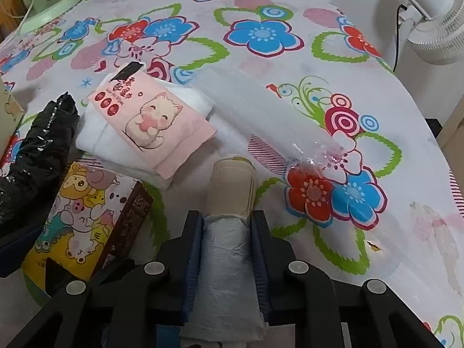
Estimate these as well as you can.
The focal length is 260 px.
Should the camera swing right or left to bring the pink pouch toward the centre of the view?
left
If x were measured leftward from the right edge, which of the pink pouch and the image centre would have the higher x, the centre or the object?
the object
